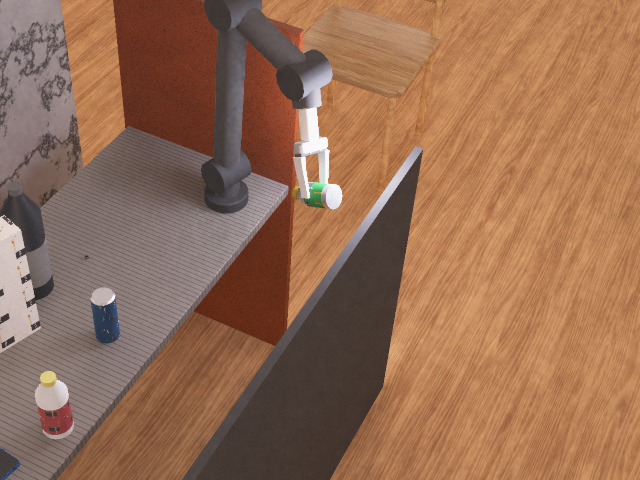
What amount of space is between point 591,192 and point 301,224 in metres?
1.105

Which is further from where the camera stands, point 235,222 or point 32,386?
point 235,222

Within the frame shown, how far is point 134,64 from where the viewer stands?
261.9 centimetres

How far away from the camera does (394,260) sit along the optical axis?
2530 millimetres

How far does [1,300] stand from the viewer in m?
2.099

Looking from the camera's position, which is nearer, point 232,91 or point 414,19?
point 232,91

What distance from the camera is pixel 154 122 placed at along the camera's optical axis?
107.21 inches

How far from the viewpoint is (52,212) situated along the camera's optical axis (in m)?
2.514

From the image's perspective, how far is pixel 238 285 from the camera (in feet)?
9.851

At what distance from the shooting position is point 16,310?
7.054 ft

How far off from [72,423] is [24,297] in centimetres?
30.0

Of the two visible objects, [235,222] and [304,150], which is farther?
[235,222]

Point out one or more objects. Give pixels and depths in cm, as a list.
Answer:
- bottle (32, 237): 217.4 cm

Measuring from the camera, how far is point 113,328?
2.193m

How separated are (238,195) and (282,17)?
211.2 cm

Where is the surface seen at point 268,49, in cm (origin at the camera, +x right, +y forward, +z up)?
(-11.2, 217.8, 41.5)

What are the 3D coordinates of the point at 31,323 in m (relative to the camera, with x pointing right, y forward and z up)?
(-0.637, 2.209, -0.184)

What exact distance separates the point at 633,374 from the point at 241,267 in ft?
4.148
